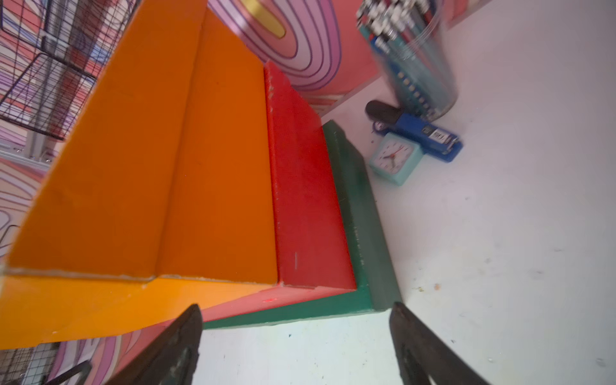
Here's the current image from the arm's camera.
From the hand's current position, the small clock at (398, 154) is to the right.
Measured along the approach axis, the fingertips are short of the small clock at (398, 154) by 27.5 cm.
